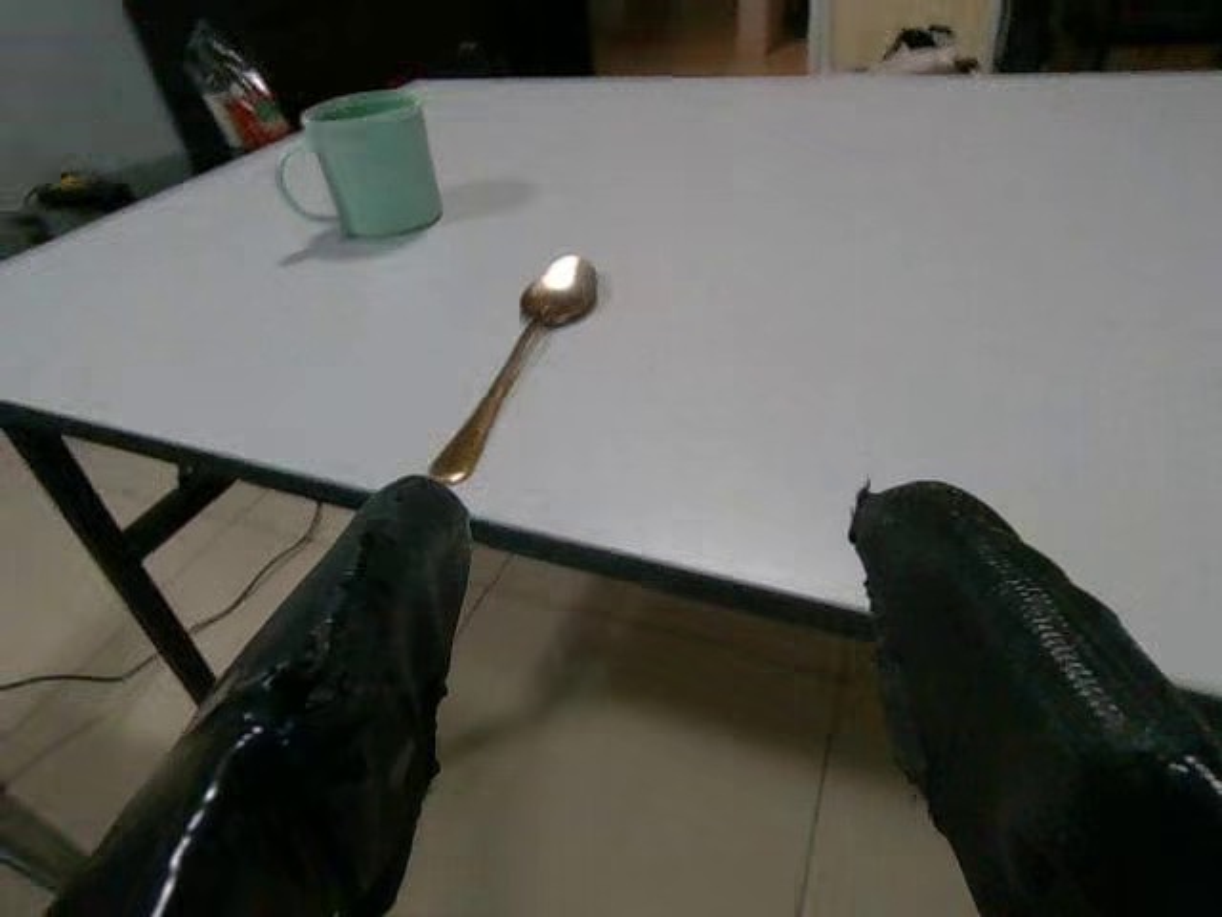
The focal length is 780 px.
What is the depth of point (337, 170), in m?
0.52
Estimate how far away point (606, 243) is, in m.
0.49
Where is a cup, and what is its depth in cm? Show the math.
Pixel: (367, 138)
Opposite edges: (340, 98), (368, 235)
Size in the image = √((368 − 340)² + (235 − 98)²) = 140 px
Actual size ≈ 9.8 cm
Depth = focal length × actual size ÷ size in the image = 780 × 9.8 ÷ 140 = 54.6 cm
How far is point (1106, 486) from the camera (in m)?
0.28
